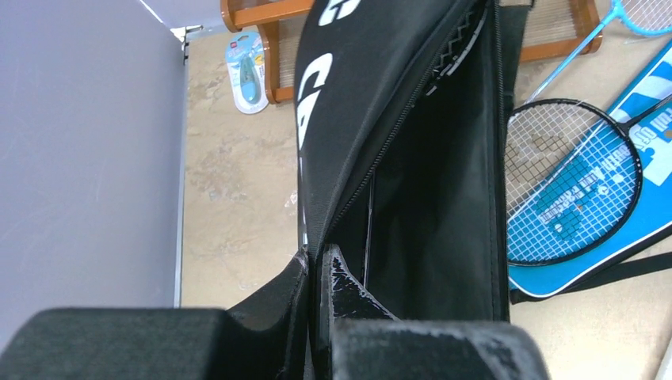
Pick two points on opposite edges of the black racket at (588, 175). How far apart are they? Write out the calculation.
Real size ≈ 18.7 cm
Edges: (587, 104), (591, 248)
Apparent size = √((591 − 587)² + (248 − 104)²) = 144 px
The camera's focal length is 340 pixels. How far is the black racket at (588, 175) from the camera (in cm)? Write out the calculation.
Depth = focal length × real size ÷ apparent size = 340 × 18.7 ÷ 144 = 44.2 cm
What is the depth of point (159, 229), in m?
0.58
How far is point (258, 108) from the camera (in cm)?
59.1
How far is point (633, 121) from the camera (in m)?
0.44
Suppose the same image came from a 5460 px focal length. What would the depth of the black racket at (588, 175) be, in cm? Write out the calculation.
Depth = focal length × real size ÷ apparent size = 5460 × 18.7 ÷ 144 = 709.0 cm
